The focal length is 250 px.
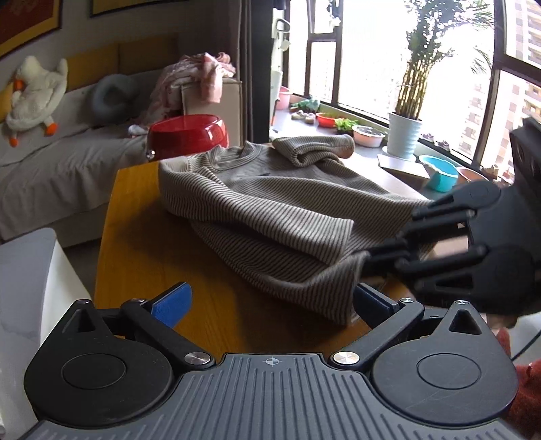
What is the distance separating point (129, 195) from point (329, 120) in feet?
8.789

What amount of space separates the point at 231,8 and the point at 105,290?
1.267m

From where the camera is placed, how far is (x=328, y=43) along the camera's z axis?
2.660 meters

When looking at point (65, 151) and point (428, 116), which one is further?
point (428, 116)

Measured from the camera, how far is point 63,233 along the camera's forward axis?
856 mm

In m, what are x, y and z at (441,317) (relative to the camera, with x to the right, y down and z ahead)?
(0.067, 0.037, 0.077)

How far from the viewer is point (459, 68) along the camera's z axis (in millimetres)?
1312

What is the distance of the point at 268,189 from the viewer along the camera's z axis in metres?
0.379

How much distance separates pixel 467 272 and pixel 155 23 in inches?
75.49

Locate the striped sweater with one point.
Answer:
(271,207)

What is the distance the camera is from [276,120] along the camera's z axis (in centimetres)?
294.0

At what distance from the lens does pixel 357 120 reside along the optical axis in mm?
2612

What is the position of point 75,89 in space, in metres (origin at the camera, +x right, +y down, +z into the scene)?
(-1.228, -0.841, 1.050)

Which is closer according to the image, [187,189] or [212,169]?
[187,189]

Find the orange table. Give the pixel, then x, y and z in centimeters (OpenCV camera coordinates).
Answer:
(135, 244), at (-17.7, 2.7, 29.5)

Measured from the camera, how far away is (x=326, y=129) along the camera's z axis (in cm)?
266.7

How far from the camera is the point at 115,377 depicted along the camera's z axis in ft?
0.149

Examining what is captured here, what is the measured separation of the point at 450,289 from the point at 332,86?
3368mm

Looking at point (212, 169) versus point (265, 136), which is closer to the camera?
point (212, 169)
